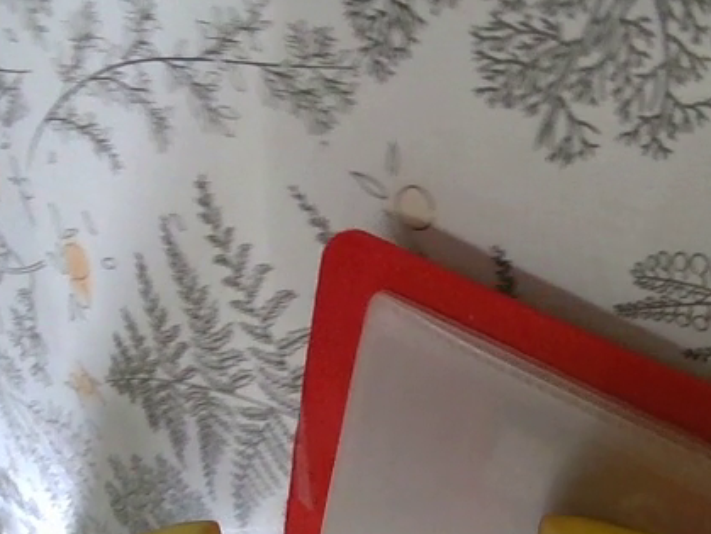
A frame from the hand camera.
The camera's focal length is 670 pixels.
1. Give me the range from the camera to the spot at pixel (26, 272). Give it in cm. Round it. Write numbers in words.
twenty-two centimetres
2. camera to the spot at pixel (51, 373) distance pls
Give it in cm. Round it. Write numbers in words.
twenty-three centimetres
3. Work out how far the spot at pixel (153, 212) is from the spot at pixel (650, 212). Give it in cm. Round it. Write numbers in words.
eleven centimetres
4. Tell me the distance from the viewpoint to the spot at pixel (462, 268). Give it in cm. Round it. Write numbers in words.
ten centimetres
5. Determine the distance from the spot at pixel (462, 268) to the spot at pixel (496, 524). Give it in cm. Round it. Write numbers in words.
four centimetres
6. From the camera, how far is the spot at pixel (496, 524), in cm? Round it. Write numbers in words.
ten centimetres
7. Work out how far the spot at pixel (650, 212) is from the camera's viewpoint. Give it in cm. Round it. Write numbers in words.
eight centimetres
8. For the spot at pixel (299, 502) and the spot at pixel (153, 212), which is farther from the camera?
the spot at pixel (153, 212)
